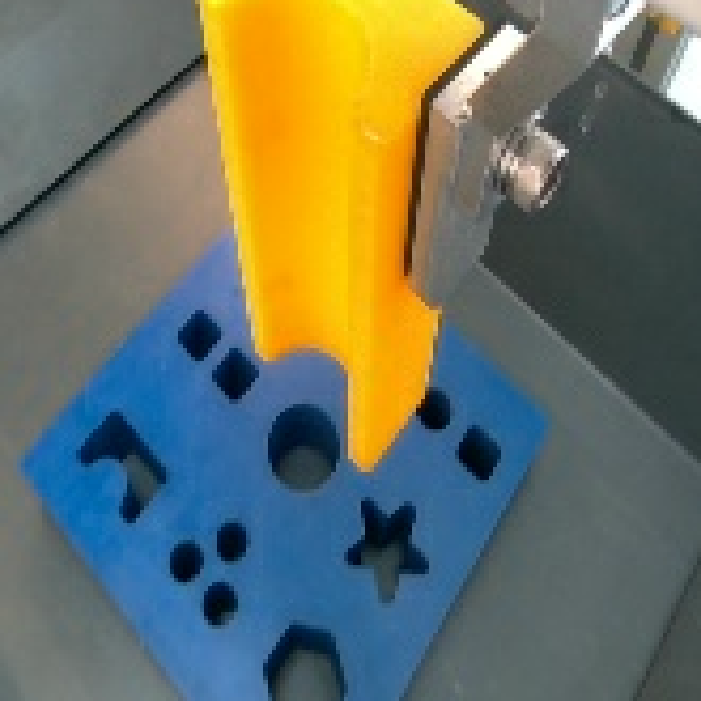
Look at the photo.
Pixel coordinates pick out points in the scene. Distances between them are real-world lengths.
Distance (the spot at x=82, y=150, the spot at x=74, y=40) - 69 millimeters
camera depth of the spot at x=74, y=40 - 524 millimeters
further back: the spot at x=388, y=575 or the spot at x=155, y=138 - the spot at x=155, y=138
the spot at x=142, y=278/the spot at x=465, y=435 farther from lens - the spot at x=142, y=278
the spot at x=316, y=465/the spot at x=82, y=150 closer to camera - the spot at x=316, y=465
